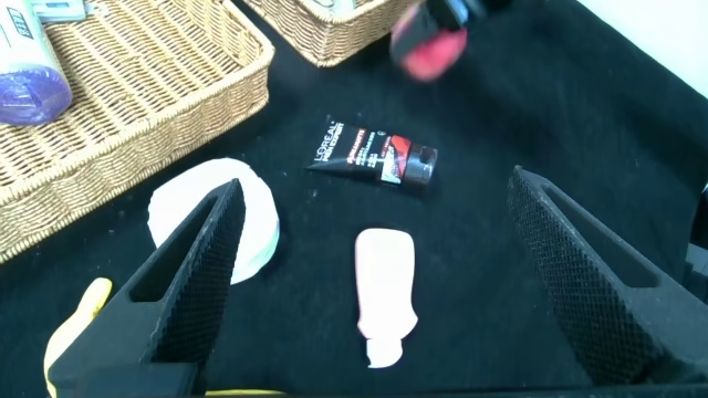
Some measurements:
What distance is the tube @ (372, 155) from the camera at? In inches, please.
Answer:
About 14.0in from the camera.
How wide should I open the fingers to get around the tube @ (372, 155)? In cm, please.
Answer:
5.4cm
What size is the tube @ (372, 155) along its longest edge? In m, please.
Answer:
Best guess, 0.119m.
